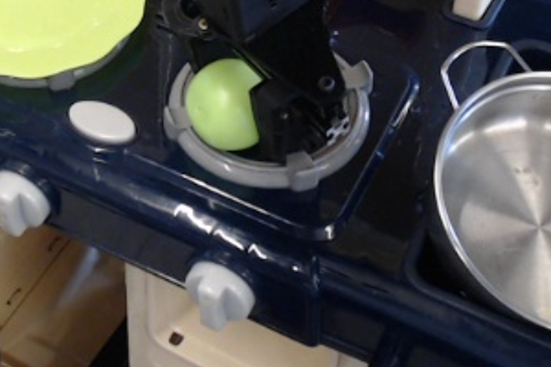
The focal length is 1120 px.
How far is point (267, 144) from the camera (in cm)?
40.8
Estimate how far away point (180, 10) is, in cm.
40.9
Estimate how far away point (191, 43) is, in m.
0.419
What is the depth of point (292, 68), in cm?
37.0
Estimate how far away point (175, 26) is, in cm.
42.0
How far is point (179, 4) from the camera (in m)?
0.411
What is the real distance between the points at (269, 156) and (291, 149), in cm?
0.9
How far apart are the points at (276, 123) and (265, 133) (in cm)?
1.6
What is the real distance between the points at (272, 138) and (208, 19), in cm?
4.8
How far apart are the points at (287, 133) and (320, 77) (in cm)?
3.3
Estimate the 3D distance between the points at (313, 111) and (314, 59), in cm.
2.0
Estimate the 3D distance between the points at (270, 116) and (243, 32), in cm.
3.2
